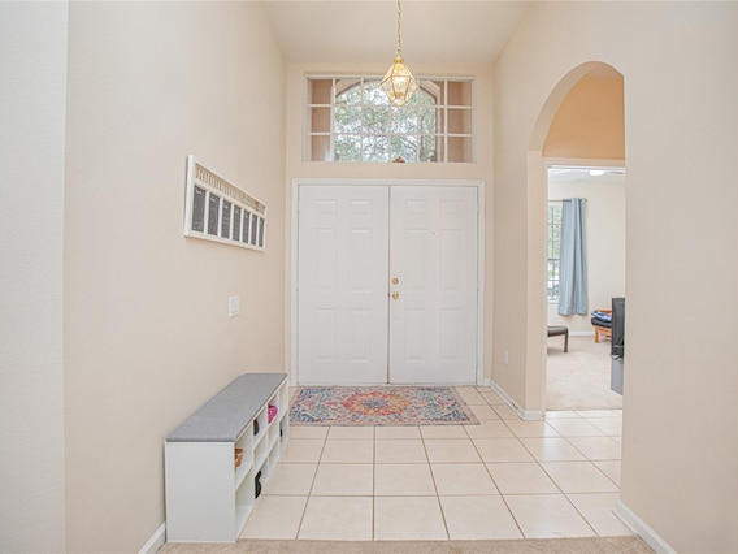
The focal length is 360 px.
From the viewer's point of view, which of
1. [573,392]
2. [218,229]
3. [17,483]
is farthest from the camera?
[573,392]

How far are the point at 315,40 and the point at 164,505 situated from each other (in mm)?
3648

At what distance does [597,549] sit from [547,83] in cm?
272

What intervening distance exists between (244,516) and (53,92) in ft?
5.94

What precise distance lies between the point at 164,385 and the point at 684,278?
213 cm

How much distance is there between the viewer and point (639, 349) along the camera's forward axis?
160cm

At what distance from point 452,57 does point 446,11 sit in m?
0.72

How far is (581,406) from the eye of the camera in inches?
124

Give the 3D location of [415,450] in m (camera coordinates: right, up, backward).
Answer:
(0.31, -1.16, -2.41)

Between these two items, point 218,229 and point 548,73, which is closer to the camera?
point 218,229

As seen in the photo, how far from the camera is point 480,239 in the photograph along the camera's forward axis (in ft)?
12.2

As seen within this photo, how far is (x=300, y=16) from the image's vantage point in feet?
9.93

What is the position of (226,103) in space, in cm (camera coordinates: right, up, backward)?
(-86, 105, -224)

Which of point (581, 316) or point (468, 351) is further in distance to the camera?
point (581, 316)

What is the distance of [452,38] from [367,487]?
360cm

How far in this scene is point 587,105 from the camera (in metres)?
3.09

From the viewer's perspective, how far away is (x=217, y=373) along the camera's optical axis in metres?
2.11

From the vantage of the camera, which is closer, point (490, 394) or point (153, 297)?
point (153, 297)

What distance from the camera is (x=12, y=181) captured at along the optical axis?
3.48ft

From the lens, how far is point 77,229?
1.14m

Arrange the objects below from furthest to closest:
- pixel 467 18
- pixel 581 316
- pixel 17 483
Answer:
pixel 581 316
pixel 467 18
pixel 17 483

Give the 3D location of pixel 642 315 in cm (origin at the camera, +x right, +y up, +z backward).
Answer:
(122, -17, -158)

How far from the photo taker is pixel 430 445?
97.7 inches
